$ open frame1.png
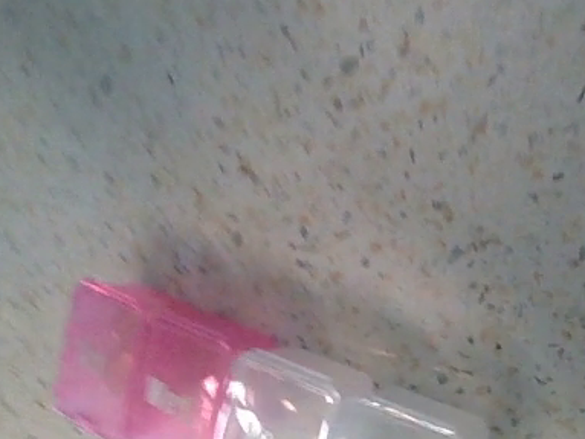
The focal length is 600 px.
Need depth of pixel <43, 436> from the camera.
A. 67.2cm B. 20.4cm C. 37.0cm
B
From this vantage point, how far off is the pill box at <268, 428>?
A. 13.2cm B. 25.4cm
A
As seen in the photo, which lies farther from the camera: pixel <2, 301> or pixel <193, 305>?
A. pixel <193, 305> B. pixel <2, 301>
B
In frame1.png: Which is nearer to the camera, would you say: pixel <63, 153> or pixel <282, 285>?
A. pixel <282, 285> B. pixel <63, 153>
A
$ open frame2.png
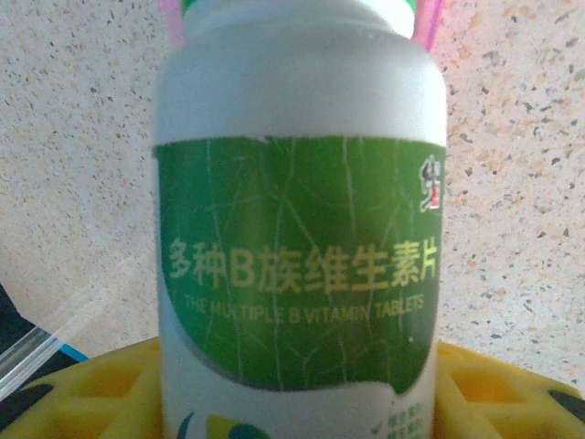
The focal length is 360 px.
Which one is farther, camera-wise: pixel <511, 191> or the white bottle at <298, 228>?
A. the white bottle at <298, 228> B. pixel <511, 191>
B
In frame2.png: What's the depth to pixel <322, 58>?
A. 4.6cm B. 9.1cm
A
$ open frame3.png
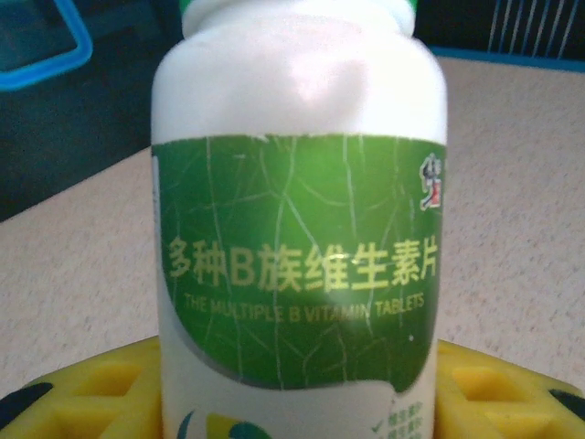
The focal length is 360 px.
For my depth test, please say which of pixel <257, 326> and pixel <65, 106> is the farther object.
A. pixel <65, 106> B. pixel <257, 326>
A
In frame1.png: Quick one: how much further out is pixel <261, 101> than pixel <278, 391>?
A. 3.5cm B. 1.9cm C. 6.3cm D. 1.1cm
A
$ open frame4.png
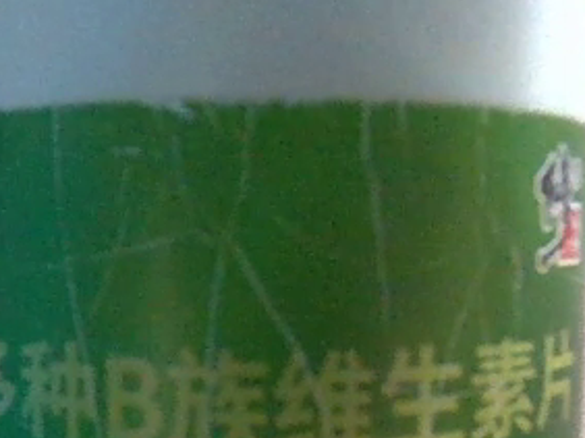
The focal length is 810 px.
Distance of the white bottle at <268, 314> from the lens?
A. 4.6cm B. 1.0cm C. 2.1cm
A
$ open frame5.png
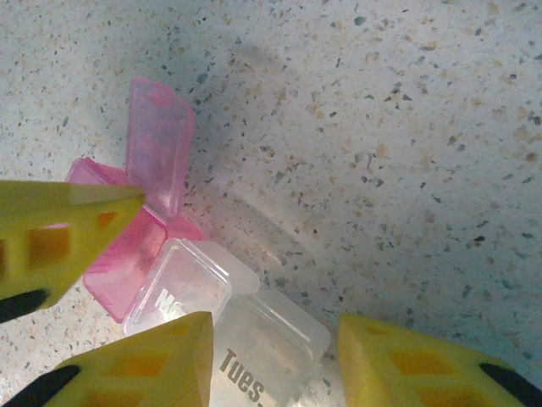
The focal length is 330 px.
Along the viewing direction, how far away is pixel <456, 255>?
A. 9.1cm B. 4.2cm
A
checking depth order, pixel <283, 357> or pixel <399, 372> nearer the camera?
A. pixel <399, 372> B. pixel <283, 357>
A
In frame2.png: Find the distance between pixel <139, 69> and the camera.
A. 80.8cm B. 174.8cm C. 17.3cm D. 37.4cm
C
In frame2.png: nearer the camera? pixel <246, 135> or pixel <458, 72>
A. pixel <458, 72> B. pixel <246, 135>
B
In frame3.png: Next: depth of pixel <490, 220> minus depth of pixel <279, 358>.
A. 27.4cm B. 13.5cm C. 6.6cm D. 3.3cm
A
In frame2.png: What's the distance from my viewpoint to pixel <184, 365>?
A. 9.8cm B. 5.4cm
B
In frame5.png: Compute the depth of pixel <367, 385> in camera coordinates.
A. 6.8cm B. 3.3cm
A
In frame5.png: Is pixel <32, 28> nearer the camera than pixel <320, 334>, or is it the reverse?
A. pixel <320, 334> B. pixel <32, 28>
A
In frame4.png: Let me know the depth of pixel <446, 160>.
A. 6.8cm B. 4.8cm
B
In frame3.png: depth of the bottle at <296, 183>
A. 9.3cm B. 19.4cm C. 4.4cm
C
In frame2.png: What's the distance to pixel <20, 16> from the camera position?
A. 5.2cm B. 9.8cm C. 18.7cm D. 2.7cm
C
